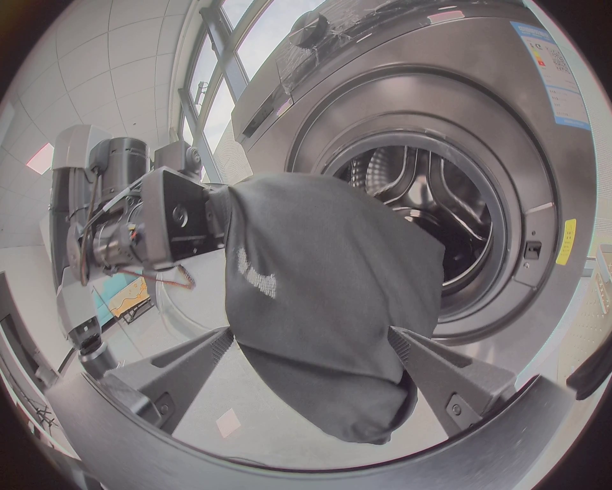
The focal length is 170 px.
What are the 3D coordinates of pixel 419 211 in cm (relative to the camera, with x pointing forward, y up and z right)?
(43.2, 10.1, 33.9)

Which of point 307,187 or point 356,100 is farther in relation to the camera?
point 356,100

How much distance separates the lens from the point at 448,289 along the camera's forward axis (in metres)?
0.244

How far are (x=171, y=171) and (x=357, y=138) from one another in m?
0.211

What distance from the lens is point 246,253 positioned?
9.2 centimetres

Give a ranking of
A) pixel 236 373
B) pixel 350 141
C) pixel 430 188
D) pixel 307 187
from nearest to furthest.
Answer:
pixel 307 187 → pixel 350 141 → pixel 430 188 → pixel 236 373

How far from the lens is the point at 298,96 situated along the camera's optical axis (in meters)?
0.198

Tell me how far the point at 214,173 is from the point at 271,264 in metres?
2.856

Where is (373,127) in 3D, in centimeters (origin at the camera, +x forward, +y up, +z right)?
(17.0, 14.5, 8.4)

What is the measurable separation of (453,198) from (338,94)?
393 mm

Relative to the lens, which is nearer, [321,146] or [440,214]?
[321,146]

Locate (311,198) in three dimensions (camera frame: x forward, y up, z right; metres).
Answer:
(0.104, 0.029, 0.004)

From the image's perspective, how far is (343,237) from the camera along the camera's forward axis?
0.102 m

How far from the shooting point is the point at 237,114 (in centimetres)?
30.7

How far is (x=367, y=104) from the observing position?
0.156 meters

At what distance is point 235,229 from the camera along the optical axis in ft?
0.304

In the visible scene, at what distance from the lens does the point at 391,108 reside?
14.3 cm

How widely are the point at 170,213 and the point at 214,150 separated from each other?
2698mm

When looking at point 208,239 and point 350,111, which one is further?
point 350,111

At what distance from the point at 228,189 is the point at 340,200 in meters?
0.075

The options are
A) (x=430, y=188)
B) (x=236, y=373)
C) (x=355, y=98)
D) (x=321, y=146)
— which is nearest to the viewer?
(x=355, y=98)

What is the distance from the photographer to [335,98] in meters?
0.172

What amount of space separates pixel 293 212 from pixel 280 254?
0.087 ft
